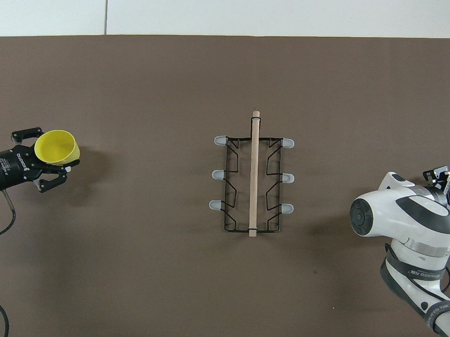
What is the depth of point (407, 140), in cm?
87.5
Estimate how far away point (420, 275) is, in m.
0.599
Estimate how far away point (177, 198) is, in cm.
85.3
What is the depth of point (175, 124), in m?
0.878
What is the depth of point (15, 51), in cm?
89.3
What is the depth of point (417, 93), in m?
0.884
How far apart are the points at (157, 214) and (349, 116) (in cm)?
53.4
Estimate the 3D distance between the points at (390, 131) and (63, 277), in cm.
87.0
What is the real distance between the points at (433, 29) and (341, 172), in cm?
45.1
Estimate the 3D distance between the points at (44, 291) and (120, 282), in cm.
17.5
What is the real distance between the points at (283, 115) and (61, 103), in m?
0.560
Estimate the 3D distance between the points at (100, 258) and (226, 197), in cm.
33.3
